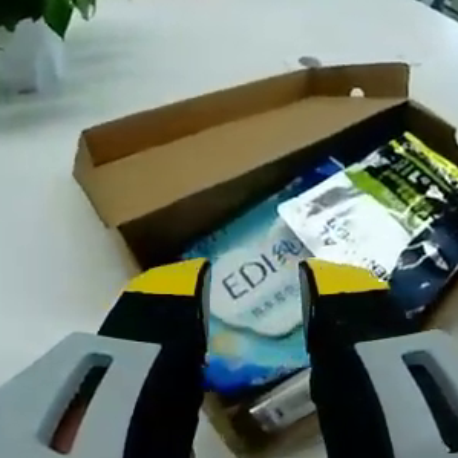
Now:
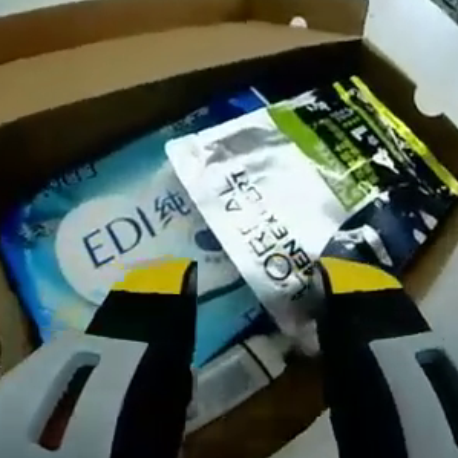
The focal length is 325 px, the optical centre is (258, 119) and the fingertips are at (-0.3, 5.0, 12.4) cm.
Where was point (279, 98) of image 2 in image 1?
[352, 162]
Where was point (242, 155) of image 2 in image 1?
[332, 207]
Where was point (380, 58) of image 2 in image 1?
[425, 113]
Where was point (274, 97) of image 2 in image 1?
[348, 161]
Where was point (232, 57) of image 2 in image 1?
[314, 137]
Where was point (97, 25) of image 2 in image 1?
[194, 119]
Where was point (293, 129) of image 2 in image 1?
[365, 183]
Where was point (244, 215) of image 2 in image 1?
[338, 247]
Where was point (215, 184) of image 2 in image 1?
[315, 229]
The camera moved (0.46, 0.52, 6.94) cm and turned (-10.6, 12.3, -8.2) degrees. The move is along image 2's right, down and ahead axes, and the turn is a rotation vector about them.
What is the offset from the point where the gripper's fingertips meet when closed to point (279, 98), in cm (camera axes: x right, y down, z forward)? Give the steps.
Match in image 1: (352, 162)
Lens distortion: too large to triangulate
Depth by eye ≈ 19.7 cm
Right of the camera = (x - centre x) × depth / focal length = (279 - 258) × 19.7 / 325 = 1.3 cm
Down from the camera = (y - centre y) × depth / focal length = (98 - 119) × 19.7 / 325 = -1.3 cm
Offset = (right, down, depth) - fingertips = (1.3, -1.3, 19.7) - (-0.3, 5.0, 12.4) = (1.6, -6.3, 7.3) cm
Between the fingers? no
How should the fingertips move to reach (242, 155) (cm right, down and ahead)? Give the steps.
Match in image 1: (332, 207)
Lens distortion: small
Corrected for the turn = (332, 207) rotated by (10.6, -12.3, 8.2) degrees = (251, 148)
Parallax in x = 251 - 242 = 9 px, too small to triangulate
Depth by eye ≈ 15.9 cm
Right of the camera = (x - centre x) × depth / focal length = (242 - 258) × 15.9 / 325 = -0.8 cm
Down from the camera = (y - centre y) × depth / focal length = (155 - 119) × 15.9 / 325 = 1.8 cm
Offset = (right, down, depth) - fingertips = (-0.8, 1.8, 15.9) - (-0.3, 5.0, 12.4) = (-0.5, -3.2, 3.5) cm
Between the fingers? no
